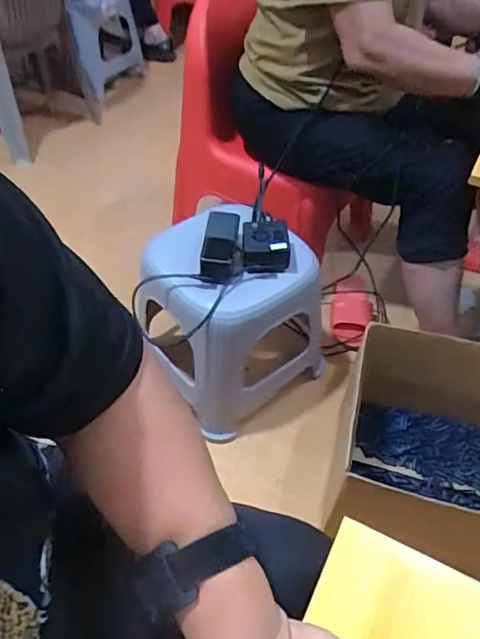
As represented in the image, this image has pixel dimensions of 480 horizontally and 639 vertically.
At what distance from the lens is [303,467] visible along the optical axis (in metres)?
0.992

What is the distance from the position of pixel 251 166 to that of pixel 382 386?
0.505 meters

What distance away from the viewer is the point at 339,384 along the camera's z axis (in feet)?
3.488

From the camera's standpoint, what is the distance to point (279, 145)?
3.733 ft

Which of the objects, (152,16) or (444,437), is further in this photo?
(152,16)

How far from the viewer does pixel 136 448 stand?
0.327 metres

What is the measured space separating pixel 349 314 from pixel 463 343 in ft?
1.341

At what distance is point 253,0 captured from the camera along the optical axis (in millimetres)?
1025

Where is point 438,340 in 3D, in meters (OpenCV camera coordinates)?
(0.326, 0.035, 0.887)

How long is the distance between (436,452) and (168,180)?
1.006 metres

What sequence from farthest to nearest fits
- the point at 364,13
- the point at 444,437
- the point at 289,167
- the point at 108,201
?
1. the point at 108,201
2. the point at 289,167
3. the point at 444,437
4. the point at 364,13

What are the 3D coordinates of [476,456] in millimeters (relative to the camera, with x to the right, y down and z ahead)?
(425, 248, 972)

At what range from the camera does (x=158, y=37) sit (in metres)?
2.136

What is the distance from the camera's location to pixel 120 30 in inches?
84.58

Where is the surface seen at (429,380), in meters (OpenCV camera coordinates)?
(0.329, 0.106, 0.938)

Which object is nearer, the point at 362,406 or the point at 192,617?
the point at 192,617

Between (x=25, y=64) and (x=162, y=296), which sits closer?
(x=162, y=296)

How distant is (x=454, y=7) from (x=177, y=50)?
127.3cm

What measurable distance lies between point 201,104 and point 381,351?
739 millimetres

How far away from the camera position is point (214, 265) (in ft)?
2.808

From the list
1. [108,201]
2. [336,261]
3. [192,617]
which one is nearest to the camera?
[192,617]

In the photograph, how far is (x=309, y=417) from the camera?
3.391 feet

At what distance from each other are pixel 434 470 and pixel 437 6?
3.327 feet
